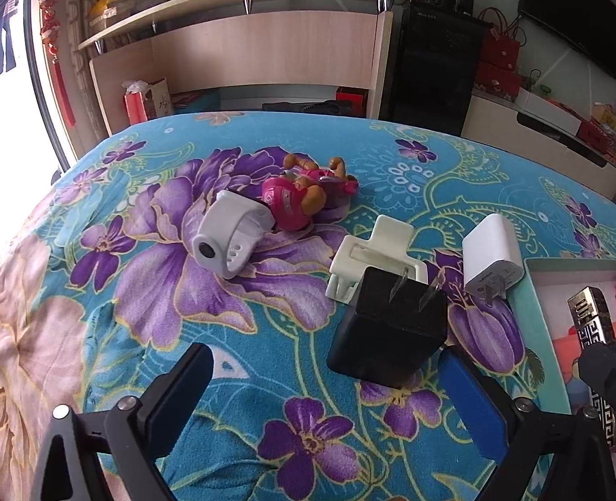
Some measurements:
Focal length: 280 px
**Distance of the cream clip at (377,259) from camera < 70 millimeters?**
No

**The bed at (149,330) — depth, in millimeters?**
It's about 139 millimeters away.

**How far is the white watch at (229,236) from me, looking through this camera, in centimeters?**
13.0 centimeters from the camera.

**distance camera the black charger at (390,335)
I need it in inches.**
Its depth is about 3.8 inches.

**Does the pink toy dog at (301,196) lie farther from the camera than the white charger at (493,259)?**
Yes

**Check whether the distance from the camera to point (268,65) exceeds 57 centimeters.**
Yes

